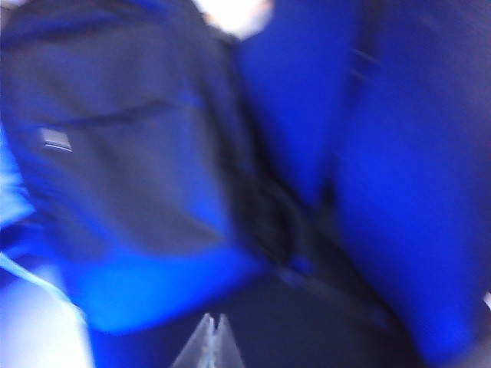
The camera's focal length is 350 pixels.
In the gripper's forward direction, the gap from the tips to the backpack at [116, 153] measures 0.340 m.
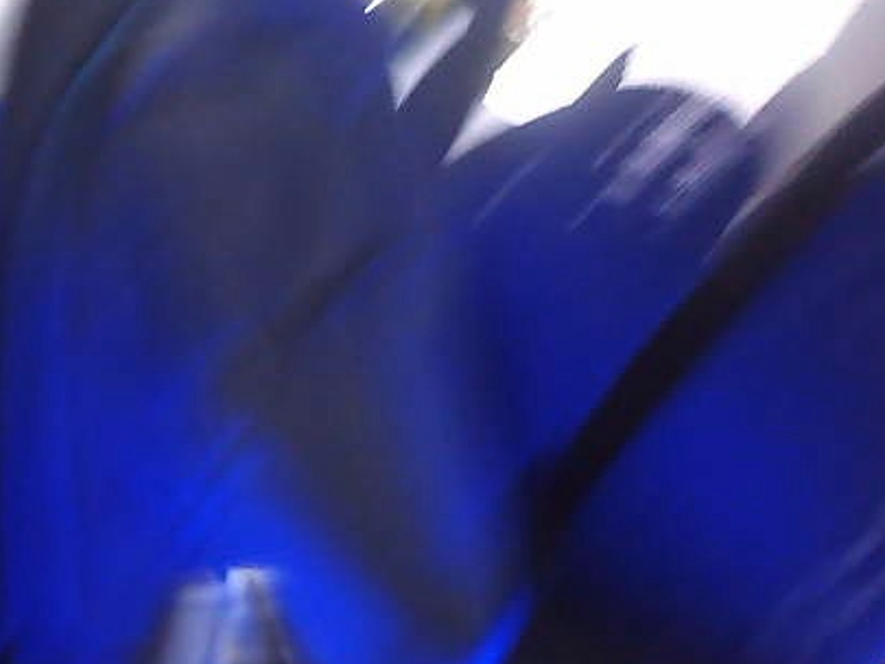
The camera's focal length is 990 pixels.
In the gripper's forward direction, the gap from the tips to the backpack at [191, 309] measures 0.269 m.
